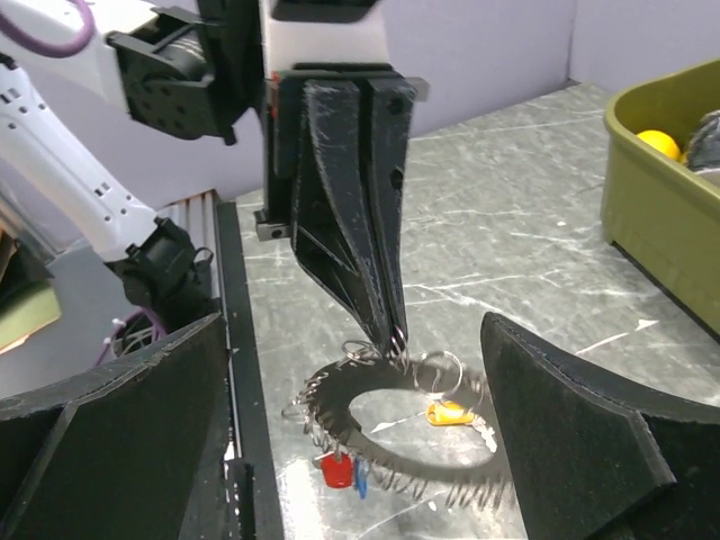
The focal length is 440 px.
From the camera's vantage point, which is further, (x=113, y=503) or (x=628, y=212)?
(x=628, y=212)

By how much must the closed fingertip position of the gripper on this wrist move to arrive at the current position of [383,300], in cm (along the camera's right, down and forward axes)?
(1.2, -0.3, 5.7)

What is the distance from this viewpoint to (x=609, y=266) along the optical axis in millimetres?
534

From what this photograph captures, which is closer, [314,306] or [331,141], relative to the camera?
[331,141]

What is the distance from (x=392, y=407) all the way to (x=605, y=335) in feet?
0.790

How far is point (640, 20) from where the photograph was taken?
0.689 meters

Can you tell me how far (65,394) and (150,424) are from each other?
2.2cm

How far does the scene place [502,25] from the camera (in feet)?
2.536

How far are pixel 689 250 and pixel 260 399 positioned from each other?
464 millimetres

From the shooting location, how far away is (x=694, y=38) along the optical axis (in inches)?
24.43

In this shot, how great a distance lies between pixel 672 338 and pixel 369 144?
16.69 inches

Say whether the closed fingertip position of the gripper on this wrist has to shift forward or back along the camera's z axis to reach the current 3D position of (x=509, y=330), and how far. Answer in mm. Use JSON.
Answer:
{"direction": "back", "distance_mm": 25}

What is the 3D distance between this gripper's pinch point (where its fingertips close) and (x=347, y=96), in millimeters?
98

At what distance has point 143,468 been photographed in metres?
0.095

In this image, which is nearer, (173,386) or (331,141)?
(173,386)

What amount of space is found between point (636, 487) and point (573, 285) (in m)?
0.503

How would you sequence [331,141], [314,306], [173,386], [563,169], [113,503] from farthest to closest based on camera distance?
[563,169]
[314,306]
[331,141]
[173,386]
[113,503]

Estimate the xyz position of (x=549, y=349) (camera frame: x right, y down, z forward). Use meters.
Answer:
(0.044, 0.020, 0.107)

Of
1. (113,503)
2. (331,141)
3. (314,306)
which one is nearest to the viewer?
(113,503)

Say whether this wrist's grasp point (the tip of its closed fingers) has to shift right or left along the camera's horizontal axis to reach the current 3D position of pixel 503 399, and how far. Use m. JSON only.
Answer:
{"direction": "right", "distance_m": 0.044}

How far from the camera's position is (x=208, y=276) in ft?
2.120

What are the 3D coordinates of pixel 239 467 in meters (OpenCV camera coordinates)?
(-0.131, 0.202, 0.444)

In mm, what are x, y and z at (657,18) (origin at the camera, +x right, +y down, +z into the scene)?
(437, -376, 660)

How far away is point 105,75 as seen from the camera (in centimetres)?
28.8

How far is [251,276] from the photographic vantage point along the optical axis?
64.0cm

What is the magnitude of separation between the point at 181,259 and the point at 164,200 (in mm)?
333

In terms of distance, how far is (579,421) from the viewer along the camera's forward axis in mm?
80
